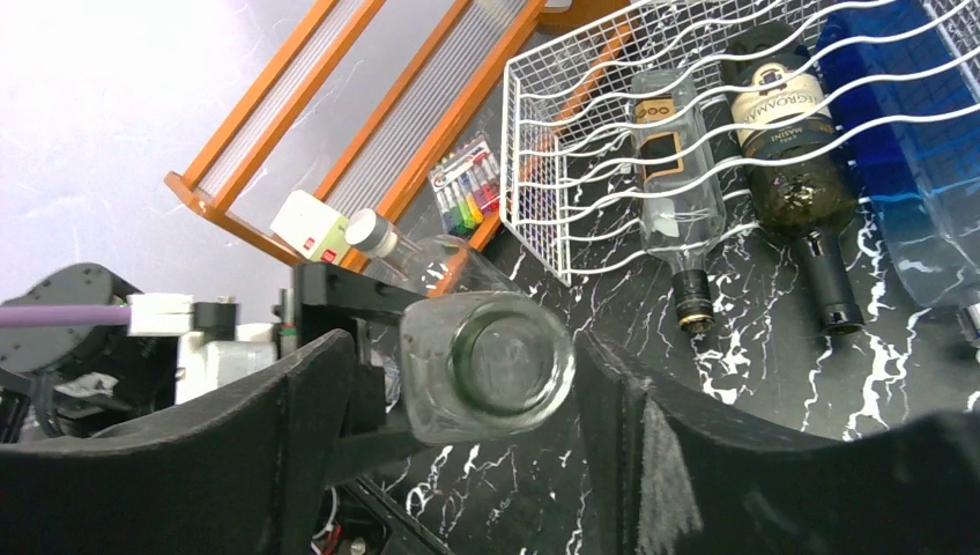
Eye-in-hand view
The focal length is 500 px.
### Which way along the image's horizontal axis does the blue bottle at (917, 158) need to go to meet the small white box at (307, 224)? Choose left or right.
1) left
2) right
1

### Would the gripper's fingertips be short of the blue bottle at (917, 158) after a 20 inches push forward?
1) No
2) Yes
1

